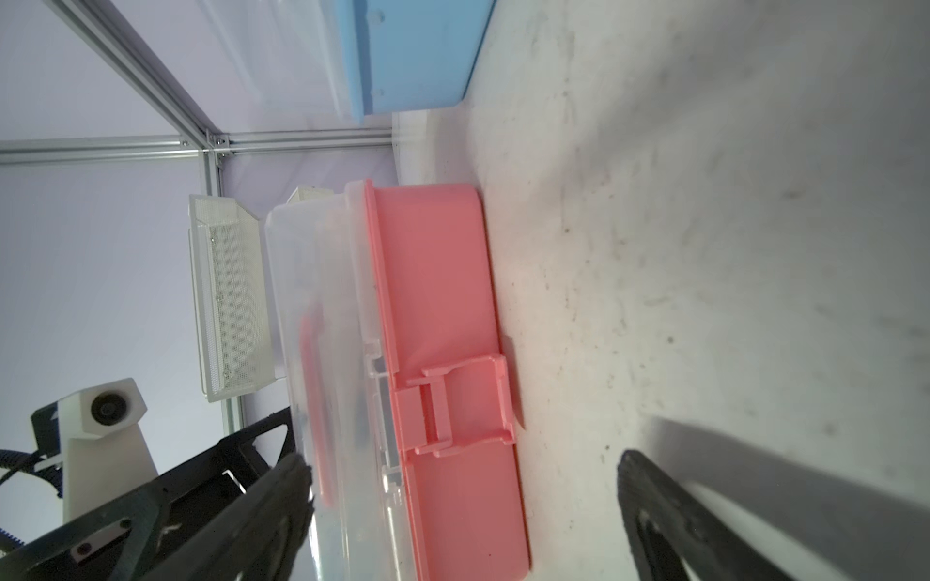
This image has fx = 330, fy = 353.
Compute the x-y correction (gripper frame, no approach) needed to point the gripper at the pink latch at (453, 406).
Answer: Left: 0.5 centimeters and down: 5.8 centimeters
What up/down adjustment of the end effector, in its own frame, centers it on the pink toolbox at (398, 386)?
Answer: Down: 4.4 centimeters
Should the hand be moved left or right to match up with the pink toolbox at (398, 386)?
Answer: Left
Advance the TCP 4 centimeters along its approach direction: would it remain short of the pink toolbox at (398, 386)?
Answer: Yes
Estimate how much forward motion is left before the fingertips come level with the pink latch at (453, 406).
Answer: 8.0 centimeters
